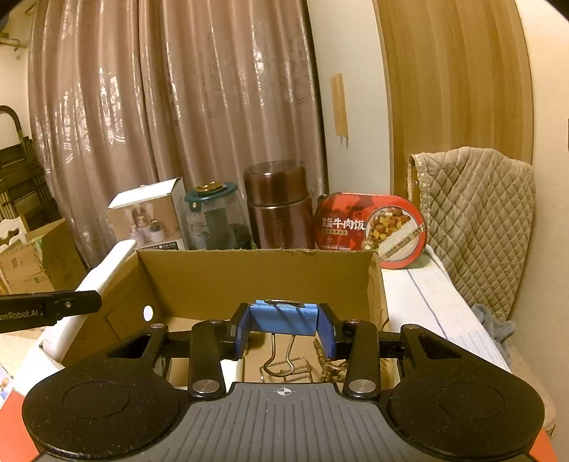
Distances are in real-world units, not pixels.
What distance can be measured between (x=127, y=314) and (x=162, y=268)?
3.45 inches

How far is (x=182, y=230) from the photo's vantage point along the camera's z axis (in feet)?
1.526

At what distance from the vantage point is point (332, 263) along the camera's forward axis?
0.295m

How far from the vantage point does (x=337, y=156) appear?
1023 millimetres

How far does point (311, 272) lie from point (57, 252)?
115.3cm

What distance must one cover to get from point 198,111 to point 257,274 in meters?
1.227

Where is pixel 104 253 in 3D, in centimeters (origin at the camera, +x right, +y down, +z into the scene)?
(-121.8, 5.4, 152.1)

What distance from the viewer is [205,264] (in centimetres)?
33.9

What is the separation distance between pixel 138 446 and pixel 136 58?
160.8cm

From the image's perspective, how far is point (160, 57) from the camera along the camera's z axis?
3.365 ft

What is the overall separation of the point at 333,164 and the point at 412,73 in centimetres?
72.5

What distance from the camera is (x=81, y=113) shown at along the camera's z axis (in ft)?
3.572

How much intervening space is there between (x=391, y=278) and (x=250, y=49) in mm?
1228

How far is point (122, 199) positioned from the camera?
43.4 centimetres

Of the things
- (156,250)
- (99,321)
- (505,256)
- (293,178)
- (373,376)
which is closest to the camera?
(373,376)

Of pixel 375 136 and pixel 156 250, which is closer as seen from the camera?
pixel 156 250

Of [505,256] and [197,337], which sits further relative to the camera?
[505,256]

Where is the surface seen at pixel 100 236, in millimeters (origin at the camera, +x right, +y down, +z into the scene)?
(-1210, -61, 1464)

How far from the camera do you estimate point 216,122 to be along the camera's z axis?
1.234 m

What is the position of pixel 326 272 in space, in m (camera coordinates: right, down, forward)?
(0.050, 0.031, 0.303)

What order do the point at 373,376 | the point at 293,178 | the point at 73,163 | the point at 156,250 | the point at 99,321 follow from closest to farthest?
the point at 373,376 < the point at 99,321 < the point at 156,250 < the point at 293,178 < the point at 73,163

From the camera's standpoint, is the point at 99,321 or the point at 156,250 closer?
the point at 99,321

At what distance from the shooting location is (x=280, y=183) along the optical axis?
1.373 ft
